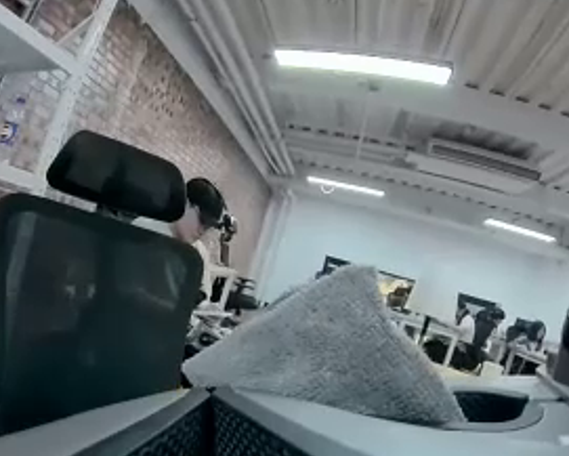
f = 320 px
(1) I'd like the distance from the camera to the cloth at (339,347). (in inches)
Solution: 4.2 in
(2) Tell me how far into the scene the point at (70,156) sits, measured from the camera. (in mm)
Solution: 596 mm
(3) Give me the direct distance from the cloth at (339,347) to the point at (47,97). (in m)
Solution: 1.913 m
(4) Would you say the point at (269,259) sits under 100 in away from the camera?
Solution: nope
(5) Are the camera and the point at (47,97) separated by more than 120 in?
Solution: nope
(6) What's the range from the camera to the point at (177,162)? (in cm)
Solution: 285.5 cm
